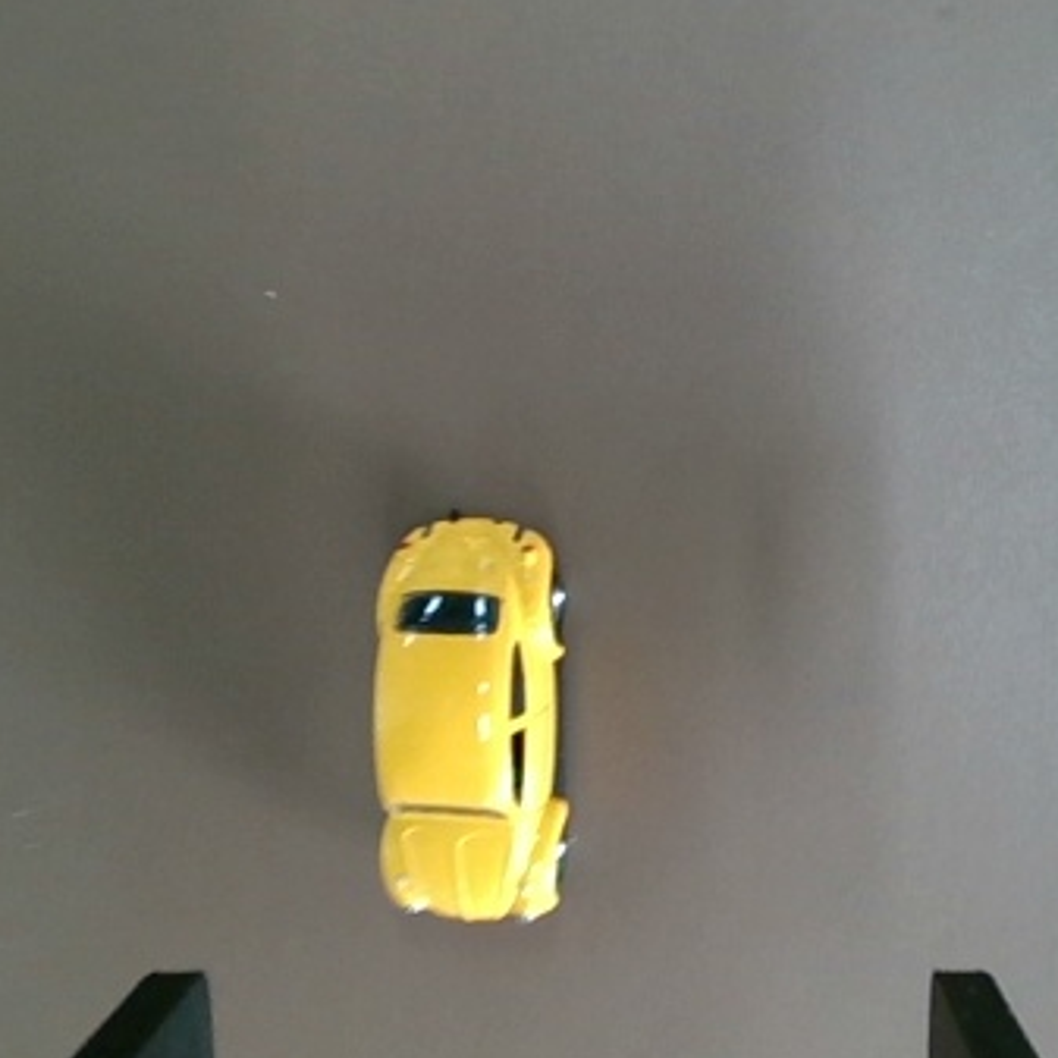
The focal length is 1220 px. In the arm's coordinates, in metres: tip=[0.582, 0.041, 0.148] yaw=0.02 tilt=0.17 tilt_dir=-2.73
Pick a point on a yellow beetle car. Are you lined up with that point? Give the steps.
Yellow beetle car: pixel (469, 601)
Spot straight below the gripper: (704, 680)
Offset right in the picture ≈ -0.053 m
Offset up in the picture ≈ 0.028 m
Picture right, in the arm's axes = (cos(yaw), sin(yaw)) = (cos(0.02), sin(0.02)) = (1.000, 0.020)
Picture up, in the arm's axes = (-sin(yaw), cos(yaw)) = (-0.020, 1.000)
Move = offset right × picture right + offset up × picture up = -0.053 × (1.000, 0.020) + 0.028 × (-0.020, 1.000) = (-0.054, 0.027) m
New position = tip + move = (0.582, 0.041) + (-0.054, 0.027) = (0.528, 0.068) m
Length of the move = √((-0.054)² + 0.027²) = 0.060 m
Lined up (within 0.02 m)? 0.060 ≥ 0.02, so no
